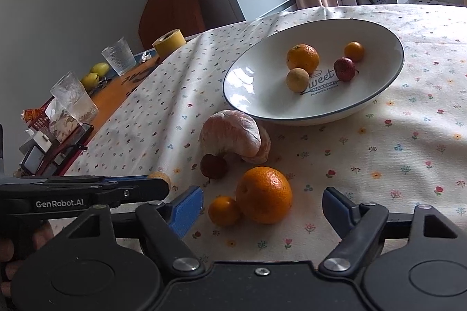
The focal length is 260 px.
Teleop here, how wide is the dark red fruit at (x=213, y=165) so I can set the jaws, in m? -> Approximately 0.028 metres.
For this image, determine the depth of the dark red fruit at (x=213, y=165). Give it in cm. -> It's 23.8 centimetres away.
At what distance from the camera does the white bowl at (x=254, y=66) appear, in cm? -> That's 33.7 centimetres.
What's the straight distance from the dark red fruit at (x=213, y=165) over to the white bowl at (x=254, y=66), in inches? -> I get 6.2 inches.
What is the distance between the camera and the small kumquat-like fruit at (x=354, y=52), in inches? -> Maybe 11.3 inches.
